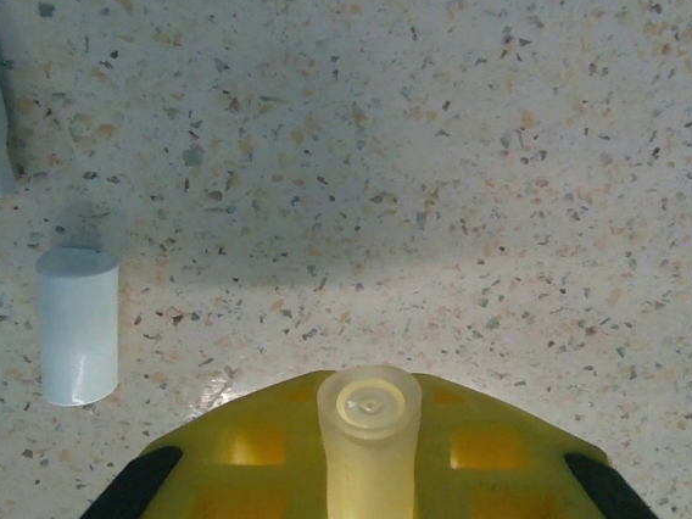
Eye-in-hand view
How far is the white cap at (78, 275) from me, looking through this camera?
0.095 m.
